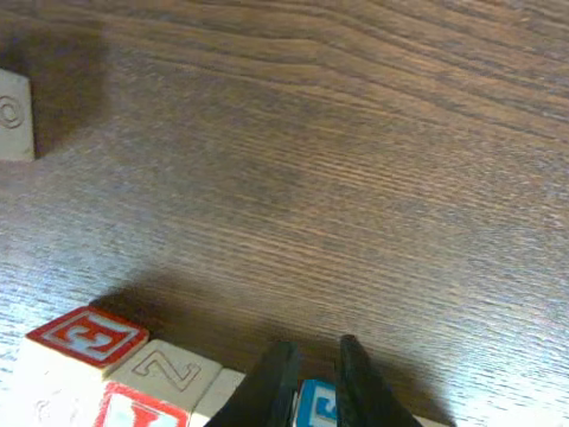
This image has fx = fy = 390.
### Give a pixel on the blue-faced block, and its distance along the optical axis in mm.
column 317, row 406, 132 mm

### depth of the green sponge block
I can't see the green sponge block here.

